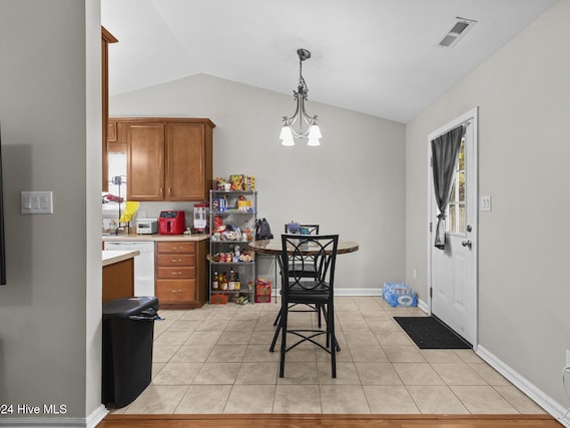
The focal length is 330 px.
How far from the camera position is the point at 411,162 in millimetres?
4422

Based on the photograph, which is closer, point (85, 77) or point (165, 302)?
point (85, 77)

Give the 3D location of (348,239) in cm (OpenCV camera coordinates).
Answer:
(89, 35, 463)

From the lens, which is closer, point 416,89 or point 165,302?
point 416,89

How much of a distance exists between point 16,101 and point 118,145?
2846 millimetres

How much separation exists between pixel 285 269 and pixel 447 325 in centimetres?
208

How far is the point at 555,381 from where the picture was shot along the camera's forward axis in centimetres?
191

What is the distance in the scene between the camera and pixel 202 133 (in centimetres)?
433

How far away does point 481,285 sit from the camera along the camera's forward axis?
2735mm

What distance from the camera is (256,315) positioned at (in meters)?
3.90

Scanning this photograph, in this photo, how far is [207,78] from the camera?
4.72 metres

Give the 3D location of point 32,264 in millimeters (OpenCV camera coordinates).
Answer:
(-1386, 275, 1892)

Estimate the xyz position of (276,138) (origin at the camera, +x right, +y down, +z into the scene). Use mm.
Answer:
(-106, -1054, 4683)

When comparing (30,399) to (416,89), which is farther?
(416,89)

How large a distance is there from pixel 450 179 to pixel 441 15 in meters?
1.56

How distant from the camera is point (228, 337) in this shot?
3217mm

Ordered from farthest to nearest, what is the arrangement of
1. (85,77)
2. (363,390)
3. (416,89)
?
1. (416,89)
2. (363,390)
3. (85,77)

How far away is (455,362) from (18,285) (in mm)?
3026

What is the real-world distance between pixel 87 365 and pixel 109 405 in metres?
0.40

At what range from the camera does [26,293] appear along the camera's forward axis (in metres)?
1.89

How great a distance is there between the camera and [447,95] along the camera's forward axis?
335cm

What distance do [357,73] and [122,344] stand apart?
3197 mm

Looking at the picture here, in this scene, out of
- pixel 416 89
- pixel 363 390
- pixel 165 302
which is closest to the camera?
pixel 363 390
